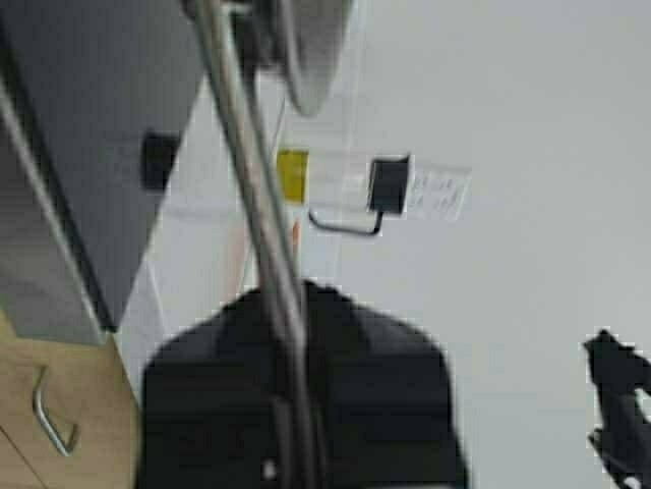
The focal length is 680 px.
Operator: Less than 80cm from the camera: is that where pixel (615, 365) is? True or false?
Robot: true
